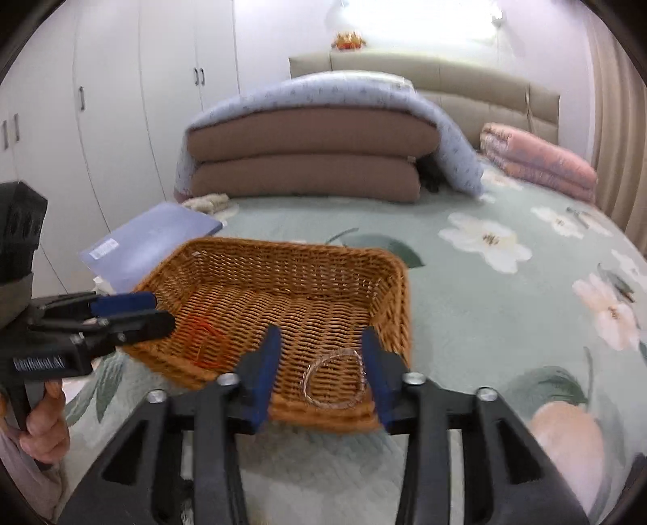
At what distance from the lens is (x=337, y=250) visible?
264mm

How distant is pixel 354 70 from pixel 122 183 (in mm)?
1416

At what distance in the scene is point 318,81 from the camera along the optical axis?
1.430ft

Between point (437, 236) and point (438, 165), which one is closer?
point (437, 236)

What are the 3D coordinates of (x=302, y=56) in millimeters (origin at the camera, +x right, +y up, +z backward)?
(-127, 1363, -1151)

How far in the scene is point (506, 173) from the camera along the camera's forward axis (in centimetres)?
79.8

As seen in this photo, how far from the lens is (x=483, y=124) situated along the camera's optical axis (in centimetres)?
105.8

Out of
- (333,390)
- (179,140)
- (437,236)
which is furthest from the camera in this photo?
(179,140)

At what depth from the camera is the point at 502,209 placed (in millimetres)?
497

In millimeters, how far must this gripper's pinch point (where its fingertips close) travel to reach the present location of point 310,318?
126

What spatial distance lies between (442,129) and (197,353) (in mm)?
588

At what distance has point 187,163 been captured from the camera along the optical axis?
1.902ft

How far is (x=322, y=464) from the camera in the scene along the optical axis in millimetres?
145

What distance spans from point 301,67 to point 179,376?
171.5cm

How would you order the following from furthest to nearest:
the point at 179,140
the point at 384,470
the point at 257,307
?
1. the point at 179,140
2. the point at 257,307
3. the point at 384,470

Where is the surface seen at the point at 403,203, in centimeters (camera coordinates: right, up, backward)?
(18.0, 14.6, -51.8)

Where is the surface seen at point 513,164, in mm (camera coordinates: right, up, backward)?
(822, 450, -761)

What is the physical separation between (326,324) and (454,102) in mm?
1534

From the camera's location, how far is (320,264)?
0.270m

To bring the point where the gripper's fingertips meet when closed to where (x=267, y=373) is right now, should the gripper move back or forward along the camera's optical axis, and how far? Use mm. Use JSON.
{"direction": "back", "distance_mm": 47}

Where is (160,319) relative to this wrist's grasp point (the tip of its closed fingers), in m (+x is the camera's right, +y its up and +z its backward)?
(-0.108, 0.003, -0.007)

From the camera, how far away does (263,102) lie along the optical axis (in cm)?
45.7

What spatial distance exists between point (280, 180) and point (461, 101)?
52.00 inches

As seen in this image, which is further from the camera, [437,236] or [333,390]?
[437,236]

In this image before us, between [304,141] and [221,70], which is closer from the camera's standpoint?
[304,141]

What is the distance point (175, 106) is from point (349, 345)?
5.087 ft

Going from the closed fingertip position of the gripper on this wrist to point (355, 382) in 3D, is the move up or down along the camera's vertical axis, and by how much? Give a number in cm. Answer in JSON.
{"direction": "down", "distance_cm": 6.0}
